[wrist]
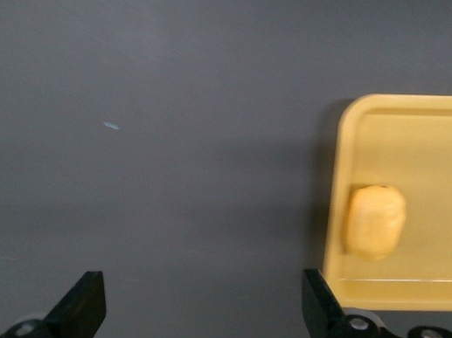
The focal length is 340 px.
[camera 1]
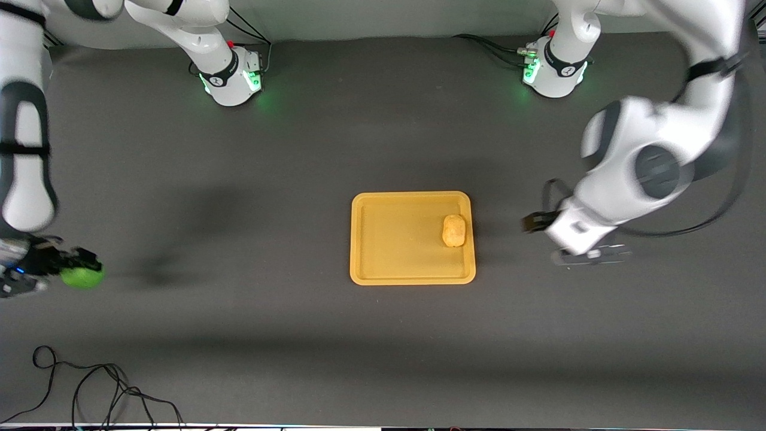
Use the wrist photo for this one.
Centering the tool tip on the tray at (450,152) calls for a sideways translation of twenty-seven centimetres to the right.
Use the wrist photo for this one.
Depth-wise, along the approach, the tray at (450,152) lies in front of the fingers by twenty-four centimetres.
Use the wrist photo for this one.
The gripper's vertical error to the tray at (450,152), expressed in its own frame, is six centimetres up.
